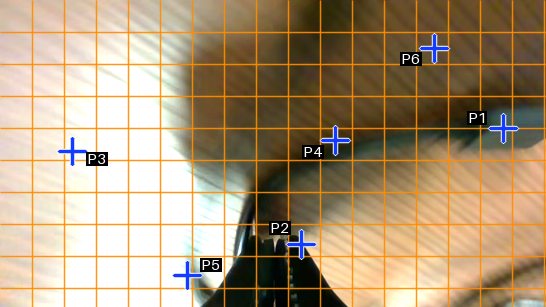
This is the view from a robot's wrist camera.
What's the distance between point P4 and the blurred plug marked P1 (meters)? 0.054 m
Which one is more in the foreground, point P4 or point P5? point P4
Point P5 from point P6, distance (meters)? 0.112 m
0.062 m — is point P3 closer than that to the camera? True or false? false
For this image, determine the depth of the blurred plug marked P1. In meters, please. 0.087 m
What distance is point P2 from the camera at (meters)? 0.085 m
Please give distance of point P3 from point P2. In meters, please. 0.072 m
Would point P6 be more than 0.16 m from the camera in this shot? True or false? false
